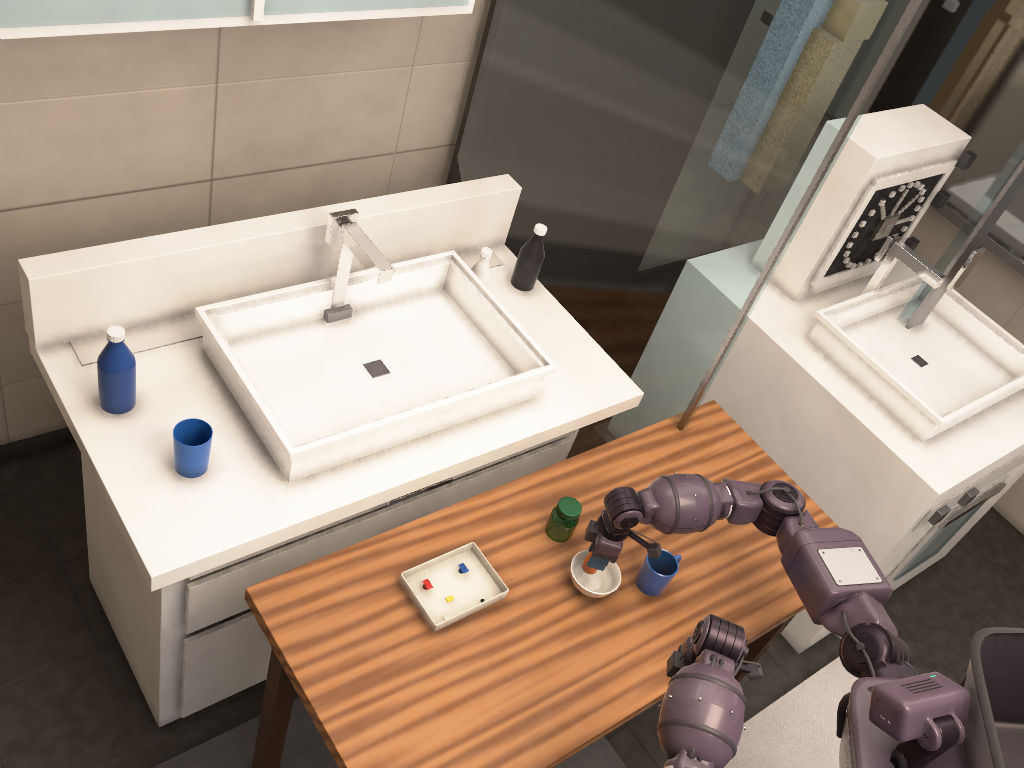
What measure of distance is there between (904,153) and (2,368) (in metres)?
2.665

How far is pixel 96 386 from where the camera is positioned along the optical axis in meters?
2.099

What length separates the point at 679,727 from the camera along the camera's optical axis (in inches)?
57.12

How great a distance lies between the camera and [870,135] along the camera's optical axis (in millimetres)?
2869

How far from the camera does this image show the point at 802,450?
2976mm

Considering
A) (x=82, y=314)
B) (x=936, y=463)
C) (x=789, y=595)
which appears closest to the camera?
(x=82, y=314)

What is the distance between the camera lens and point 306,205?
2989 millimetres

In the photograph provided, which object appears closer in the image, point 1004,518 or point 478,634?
point 478,634

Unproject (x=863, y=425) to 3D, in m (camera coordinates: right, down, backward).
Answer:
(1.003, 0.118, -2.777)

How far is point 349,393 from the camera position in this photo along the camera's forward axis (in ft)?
7.412

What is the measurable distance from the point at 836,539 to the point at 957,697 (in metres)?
0.465

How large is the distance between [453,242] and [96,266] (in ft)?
3.206

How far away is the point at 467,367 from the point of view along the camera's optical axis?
242.5cm

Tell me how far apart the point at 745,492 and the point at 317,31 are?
1.630 metres

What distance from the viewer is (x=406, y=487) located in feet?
7.047

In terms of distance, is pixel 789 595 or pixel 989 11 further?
pixel 989 11

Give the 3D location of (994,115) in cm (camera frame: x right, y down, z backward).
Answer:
(172.4, -96.0, -347.8)

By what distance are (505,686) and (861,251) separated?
195.9 centimetres

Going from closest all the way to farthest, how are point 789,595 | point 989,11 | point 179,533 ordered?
point 179,533
point 789,595
point 989,11

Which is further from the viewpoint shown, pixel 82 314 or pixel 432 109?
pixel 432 109

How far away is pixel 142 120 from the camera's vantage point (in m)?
2.465

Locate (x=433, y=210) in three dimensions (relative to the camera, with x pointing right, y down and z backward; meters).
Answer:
(-0.208, -0.459, -2.573)

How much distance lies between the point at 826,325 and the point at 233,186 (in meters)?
1.784
